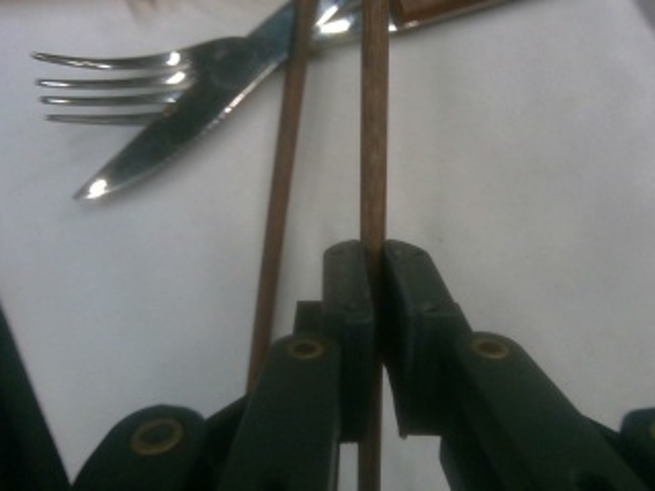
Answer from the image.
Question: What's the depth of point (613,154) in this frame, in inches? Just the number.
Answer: 5.4

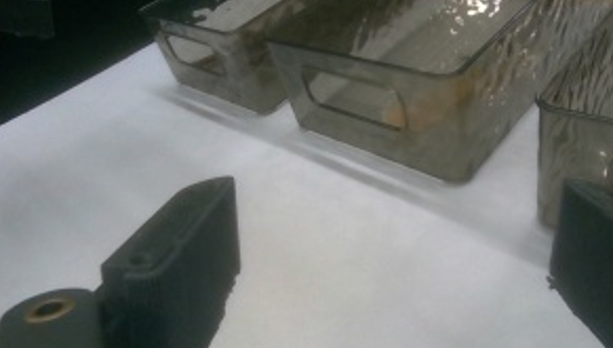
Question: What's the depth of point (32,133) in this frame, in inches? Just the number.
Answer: 19.0

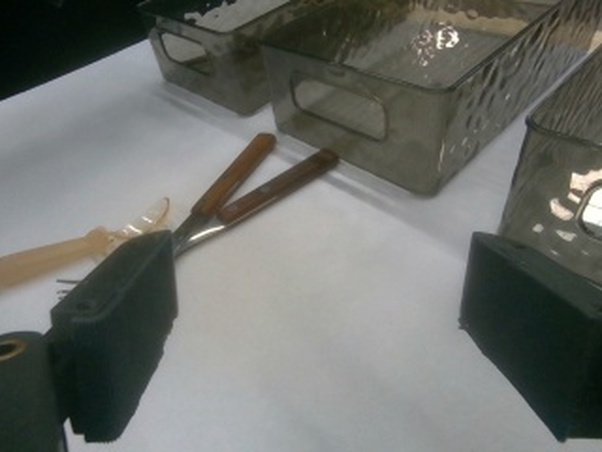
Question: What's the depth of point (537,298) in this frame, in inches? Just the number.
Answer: 3.1

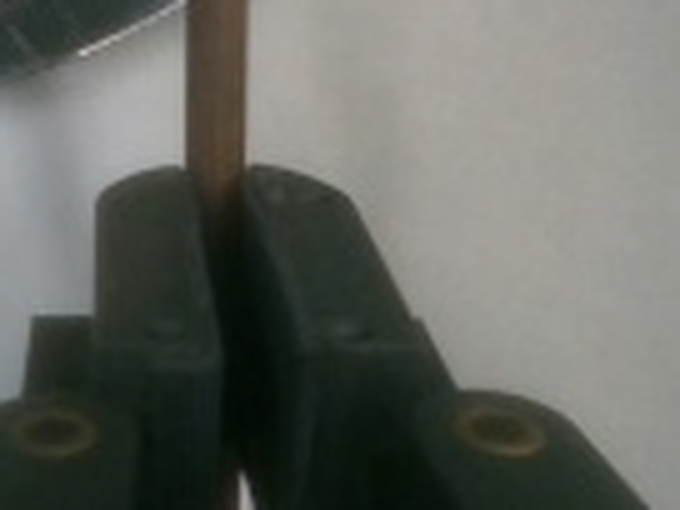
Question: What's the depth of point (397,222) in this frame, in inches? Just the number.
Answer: 6.3

